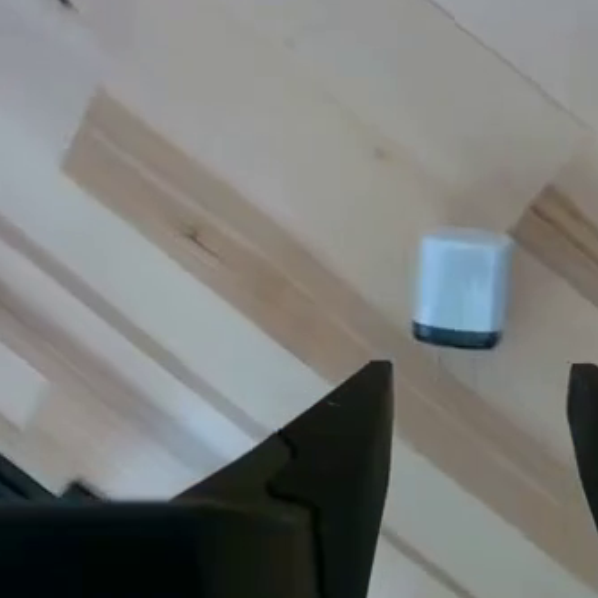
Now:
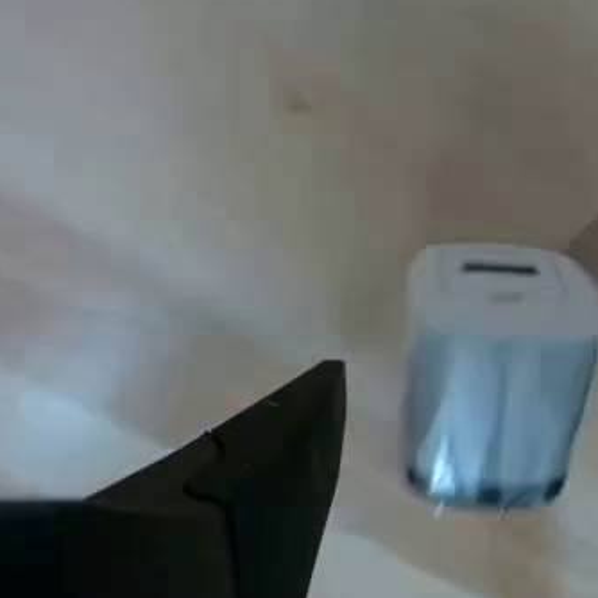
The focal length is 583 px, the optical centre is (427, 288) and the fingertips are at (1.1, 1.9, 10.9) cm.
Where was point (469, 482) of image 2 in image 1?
[442, 329]
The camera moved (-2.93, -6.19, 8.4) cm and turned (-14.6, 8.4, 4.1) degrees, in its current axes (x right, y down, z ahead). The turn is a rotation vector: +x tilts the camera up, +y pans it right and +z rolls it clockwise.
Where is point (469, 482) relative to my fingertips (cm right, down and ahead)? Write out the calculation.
In image 1: (442, 329)
Lens distortion: small
Corrected for the turn = (442, 329) rotated by (14.6, -8.4, -4.1) degrees = (353, 181)
Shift in y = 181 − 482 = -301 px
Pixels from centre = 181 − 288 = -107 px
Depth = (focal length × move down − pixels from centre × move ahead) ÷ shift = (583 × (-6.19) − (-107) × 8.4) ÷ (-301) = (-3608.77 − (-898.8)) ÷ (-301) = -2709.97 ÷ (-301) = 9.0 cm
Right of the camera = (x − centre x) × depth ÷ focal length = (469 − 427) × 9.0 ÷ 583 = 0.6 cm
Down from the camera = (y − centre y) × depth ÷ focal length = (482 − 288) × 9.0 ÷ 583 = 3.0 cm
Offset = (right, down, depth) − fingertips = (0.6, 3.0, 9.0) − (1.1, 1.9, 10.9) = (-0.5, 1.1, -1.9) cm
Between the fingers? yes
